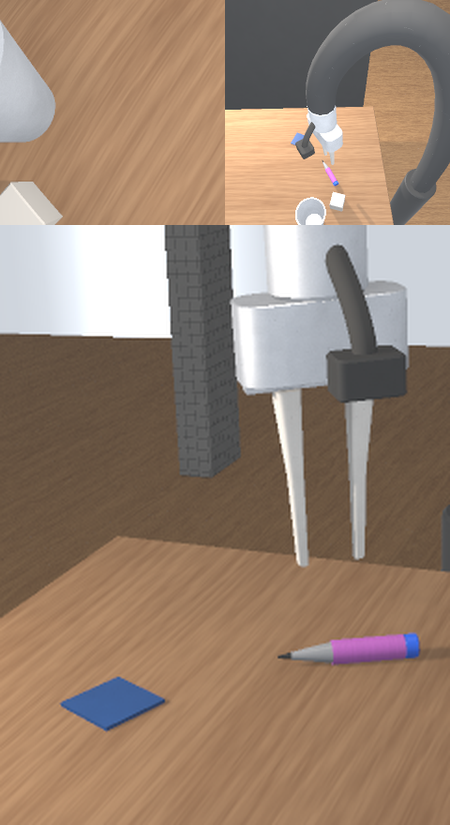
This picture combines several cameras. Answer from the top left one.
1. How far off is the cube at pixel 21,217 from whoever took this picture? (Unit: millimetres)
154mm.
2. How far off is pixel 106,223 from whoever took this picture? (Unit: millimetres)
179mm.
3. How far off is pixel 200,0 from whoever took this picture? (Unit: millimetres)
209mm.
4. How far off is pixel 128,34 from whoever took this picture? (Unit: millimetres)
210mm.
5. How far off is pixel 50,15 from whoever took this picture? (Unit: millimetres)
226mm.
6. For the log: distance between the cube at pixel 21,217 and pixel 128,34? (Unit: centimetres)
15.3cm.
